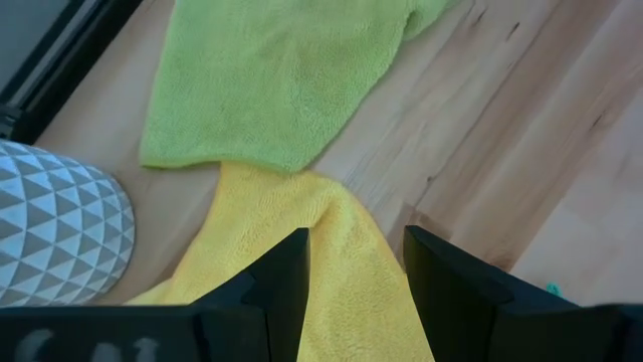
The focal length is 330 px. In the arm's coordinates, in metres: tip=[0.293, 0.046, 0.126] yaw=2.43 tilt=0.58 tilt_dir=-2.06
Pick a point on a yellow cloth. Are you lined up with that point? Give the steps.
Yellow cloth: pixel (332, 261)
Spot straight below the gripper: (366, 249)
Gap right in the picture ≈ -0.025 m
Gap up in the picture ≈ -0.009 m
Picture right, in the arm's axes = (cos(yaw), sin(yaw)) = (cos(2.43), sin(2.43)) = (-0.757, 0.653)
Picture up, in the arm's axes = (-sin(yaw), cos(yaw)) = (-0.653, -0.757)
Move = gap right × picture right + gap up × picture up = -0.025 × (-0.757, 0.653) + (-0.009) × (-0.653, -0.757) = (0.025, -0.010) m
Target = tip + move = (0.293, 0.046) + (0.025, -0.010) = (0.318, 0.036) m
Length of the move = √(0.025² + (-0.010)²) = 0.027 m
Lined up (within 0.02 m)? 0.027 ≥ 0.02, so no
